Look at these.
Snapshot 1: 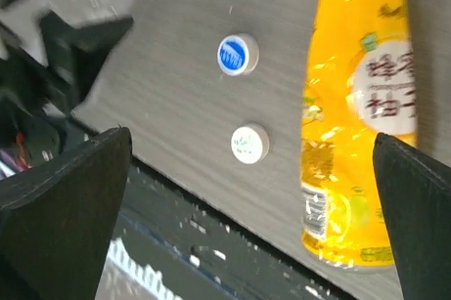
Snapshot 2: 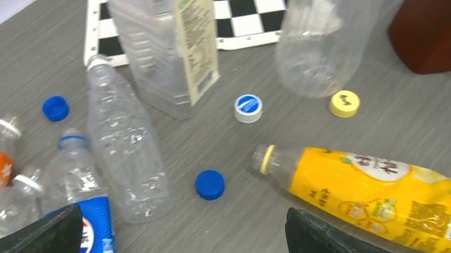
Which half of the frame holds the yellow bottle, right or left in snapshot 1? right
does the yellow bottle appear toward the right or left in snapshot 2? right
